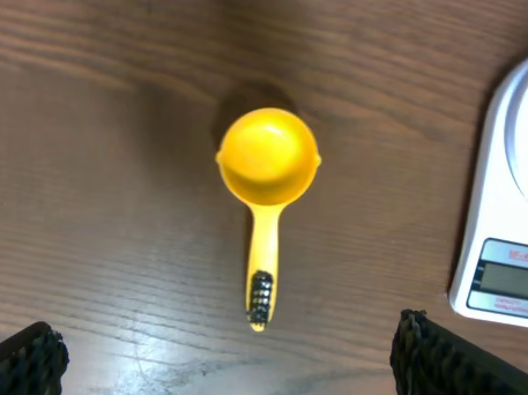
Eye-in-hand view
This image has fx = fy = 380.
When the scale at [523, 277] and the bright yellow scoop are compared by distance to the fingertips, the closer is the bright yellow scoop.
